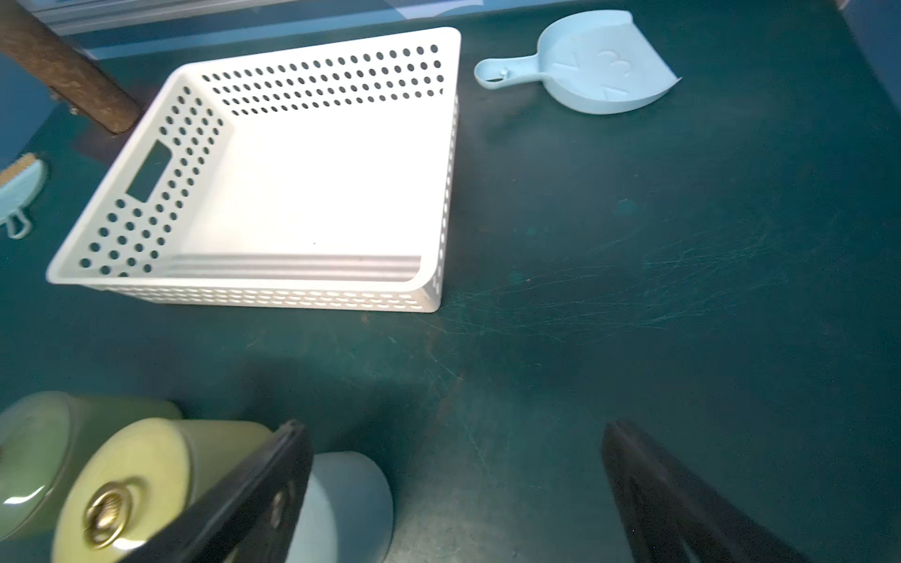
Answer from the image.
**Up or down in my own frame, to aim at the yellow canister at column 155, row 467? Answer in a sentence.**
In this camera frame, the fingers aim at the yellow canister at column 155, row 467 once they move down.

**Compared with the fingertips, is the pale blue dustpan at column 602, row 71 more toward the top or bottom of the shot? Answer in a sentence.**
The pale blue dustpan at column 602, row 71 is nearer the top of the shot than the fingertips.

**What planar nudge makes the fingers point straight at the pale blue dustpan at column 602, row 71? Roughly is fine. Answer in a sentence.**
To point right at the pale blue dustpan at column 602, row 71, I need to shift 164 millimeters to the right and 114 millimeters up.

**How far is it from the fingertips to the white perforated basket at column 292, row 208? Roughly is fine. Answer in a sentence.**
The gap from the gripper tips to the white perforated basket at column 292, row 208 is around 344 millimeters.

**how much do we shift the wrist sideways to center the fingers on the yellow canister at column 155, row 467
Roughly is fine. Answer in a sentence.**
I need to move sideways to line up with the yellow canister at column 155, row 467, and the move is 169 millimeters to the left.

